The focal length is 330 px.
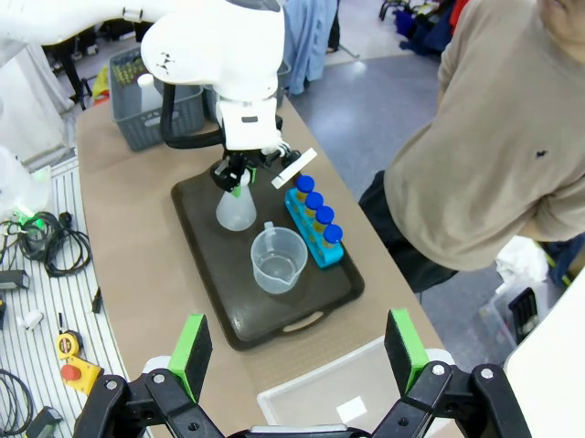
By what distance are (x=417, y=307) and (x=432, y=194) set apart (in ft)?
0.774

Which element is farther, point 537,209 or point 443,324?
point 443,324

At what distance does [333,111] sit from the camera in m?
2.136

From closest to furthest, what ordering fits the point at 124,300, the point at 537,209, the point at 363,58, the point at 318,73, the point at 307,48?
the point at 537,209 → the point at 124,300 → the point at 307,48 → the point at 318,73 → the point at 363,58

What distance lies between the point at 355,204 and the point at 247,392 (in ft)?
1.517

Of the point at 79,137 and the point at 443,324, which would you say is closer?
the point at 79,137

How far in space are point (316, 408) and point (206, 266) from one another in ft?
1.141

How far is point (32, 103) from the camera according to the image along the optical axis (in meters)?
1.388

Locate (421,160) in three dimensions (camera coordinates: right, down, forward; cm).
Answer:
(26.6, -13.5, 64.4)

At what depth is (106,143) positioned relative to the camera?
774 mm

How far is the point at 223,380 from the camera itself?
558 millimetres

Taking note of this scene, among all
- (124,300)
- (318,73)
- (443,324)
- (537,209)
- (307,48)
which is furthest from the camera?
(318,73)

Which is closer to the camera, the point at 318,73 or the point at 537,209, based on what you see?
the point at 537,209

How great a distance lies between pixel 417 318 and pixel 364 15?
128.52 inches

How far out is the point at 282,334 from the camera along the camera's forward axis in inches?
22.84

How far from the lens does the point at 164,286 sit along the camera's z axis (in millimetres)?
627

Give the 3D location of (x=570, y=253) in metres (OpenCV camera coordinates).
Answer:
(1.724, 0.174, 1.539)

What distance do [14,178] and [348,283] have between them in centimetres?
90.9

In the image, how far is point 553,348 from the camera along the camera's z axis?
0.624 m

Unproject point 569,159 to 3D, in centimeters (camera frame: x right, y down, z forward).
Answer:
(40.6, -9.7, 35.8)

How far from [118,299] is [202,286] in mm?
183

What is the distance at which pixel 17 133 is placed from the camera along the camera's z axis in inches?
57.68

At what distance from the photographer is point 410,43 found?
2648 mm
